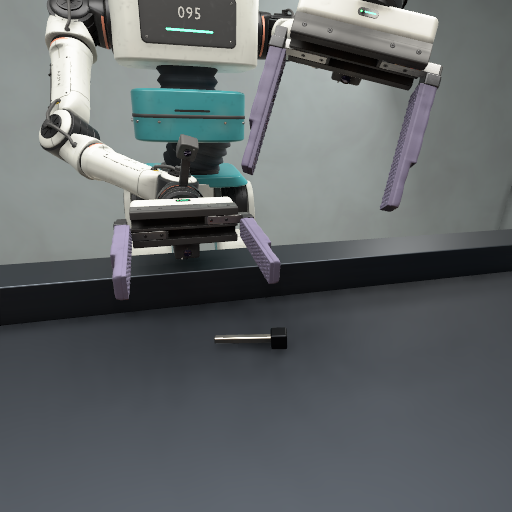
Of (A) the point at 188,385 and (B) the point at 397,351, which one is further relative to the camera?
(B) the point at 397,351

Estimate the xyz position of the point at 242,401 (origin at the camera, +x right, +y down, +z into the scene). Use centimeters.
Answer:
(-1.2, 13.1, 32.3)

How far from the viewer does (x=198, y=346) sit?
39.5 centimetres

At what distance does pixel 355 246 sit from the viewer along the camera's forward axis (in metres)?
0.56

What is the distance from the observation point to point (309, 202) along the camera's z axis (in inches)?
80.11

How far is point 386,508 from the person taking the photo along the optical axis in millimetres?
240

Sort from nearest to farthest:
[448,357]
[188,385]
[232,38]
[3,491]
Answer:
[3,491]
[188,385]
[448,357]
[232,38]

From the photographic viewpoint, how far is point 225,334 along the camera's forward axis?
1.369 ft

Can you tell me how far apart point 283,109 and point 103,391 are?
1.73 metres

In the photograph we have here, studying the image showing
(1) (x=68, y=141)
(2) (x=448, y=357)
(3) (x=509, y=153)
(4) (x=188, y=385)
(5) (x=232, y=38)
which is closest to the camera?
(4) (x=188, y=385)

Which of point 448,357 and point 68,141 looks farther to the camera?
point 68,141

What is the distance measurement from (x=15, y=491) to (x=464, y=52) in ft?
8.09

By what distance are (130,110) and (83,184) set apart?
1.352 feet

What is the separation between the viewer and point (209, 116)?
0.85 m

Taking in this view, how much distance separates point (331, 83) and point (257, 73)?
15.34 inches

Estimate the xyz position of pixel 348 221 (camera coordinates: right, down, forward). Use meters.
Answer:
(0.554, -0.207, 2.147)

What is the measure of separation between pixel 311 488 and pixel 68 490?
0.549 feet

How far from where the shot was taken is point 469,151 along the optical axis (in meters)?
2.18

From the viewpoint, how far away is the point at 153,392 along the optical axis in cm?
33.1

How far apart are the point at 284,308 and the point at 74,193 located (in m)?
1.57

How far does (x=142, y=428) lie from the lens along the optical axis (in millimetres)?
294

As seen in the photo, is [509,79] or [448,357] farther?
[509,79]

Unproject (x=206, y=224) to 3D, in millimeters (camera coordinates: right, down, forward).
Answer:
(-62, -39, 447)
